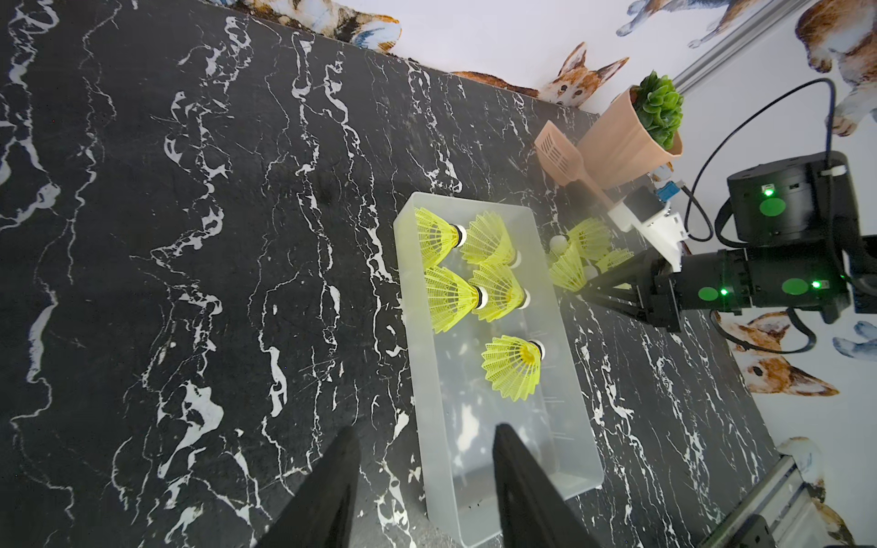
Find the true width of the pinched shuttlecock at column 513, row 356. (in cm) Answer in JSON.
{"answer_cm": 6.1}

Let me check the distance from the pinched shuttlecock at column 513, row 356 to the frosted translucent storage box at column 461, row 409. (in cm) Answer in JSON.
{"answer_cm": 7.6}

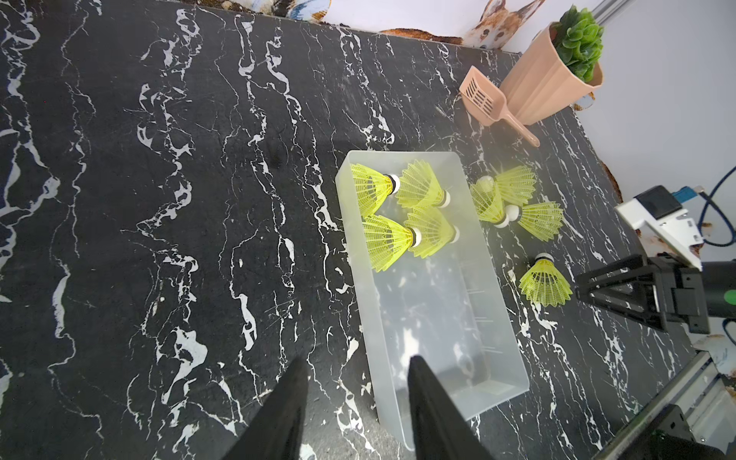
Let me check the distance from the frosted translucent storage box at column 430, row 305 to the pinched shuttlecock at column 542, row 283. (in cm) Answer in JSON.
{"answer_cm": 21.0}

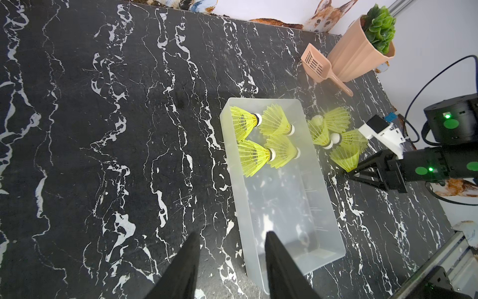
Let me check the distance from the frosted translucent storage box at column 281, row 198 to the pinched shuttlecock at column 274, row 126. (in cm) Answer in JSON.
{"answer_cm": 13.9}

